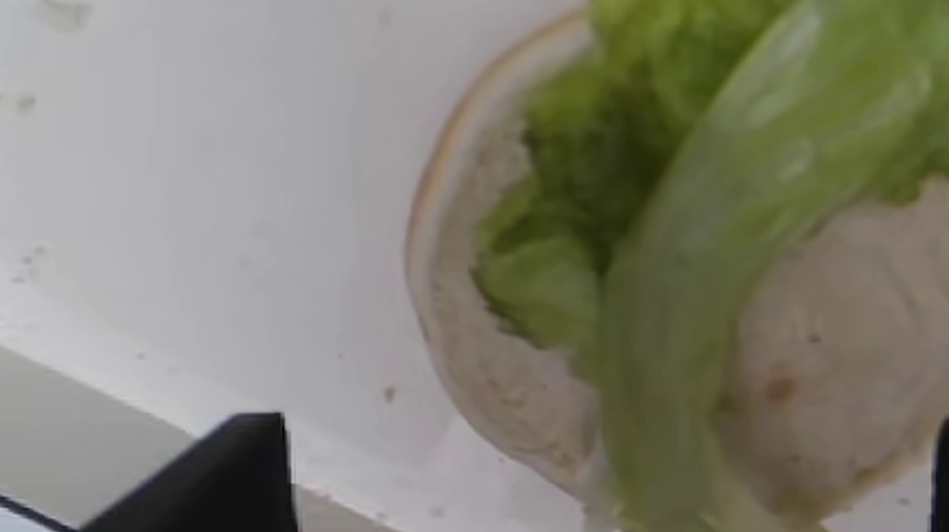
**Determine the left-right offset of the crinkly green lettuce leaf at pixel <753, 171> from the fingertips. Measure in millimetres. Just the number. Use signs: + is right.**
+18

